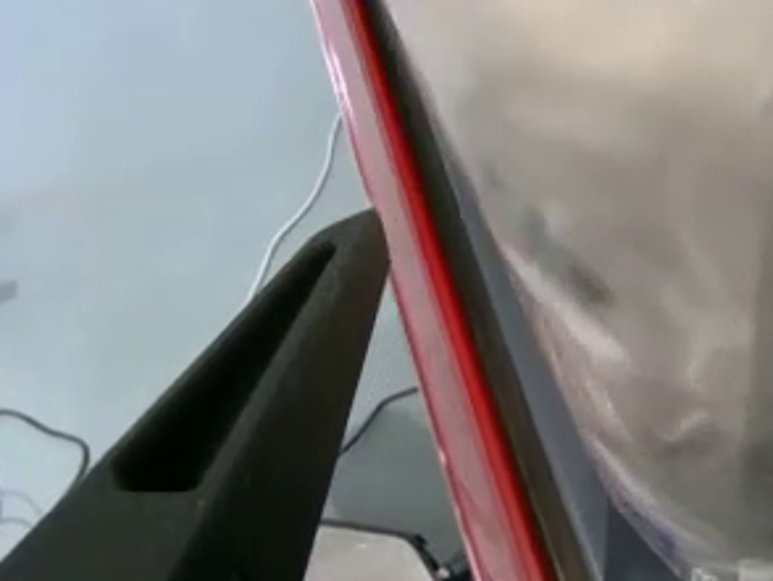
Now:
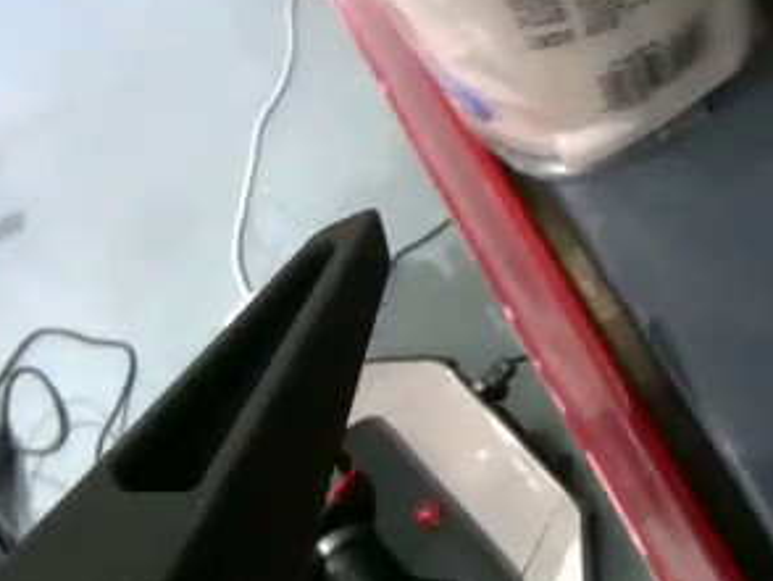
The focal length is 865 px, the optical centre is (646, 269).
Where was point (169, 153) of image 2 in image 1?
[179, 253]
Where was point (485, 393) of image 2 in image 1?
out of view
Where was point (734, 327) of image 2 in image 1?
out of view
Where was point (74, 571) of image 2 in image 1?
on the gripper
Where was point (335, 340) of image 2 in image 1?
on the gripper
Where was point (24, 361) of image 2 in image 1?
out of view
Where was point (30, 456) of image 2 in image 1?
out of view
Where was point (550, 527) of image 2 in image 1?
out of view
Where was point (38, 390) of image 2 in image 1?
out of view
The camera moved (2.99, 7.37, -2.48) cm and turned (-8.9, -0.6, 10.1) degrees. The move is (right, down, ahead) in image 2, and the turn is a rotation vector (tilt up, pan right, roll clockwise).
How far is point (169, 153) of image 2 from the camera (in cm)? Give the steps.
Match in image 1: (179, 253)
Lens distortion: small
Corrected for the turn = (179, 253) rotated by (8.9, 0.6, -10.1) degrees = (180, 201)
Disparity in y = 201 - 153 = 48 px
Pixels from centre = 201 - 269 = -68 px
Depth = (focal length * move down - pixels from centre * move ahead) / disparity = (865 * 7.37 - (-68) * (-2.48)) / 48 = (6375.05 - 168.64) / 48 = 6206.41 / 48 = 129.3 cm
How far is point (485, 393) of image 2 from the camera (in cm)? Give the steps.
Match in image 1: out of view, so can't triangulate
Depth by eye ≈ 94.7 cm
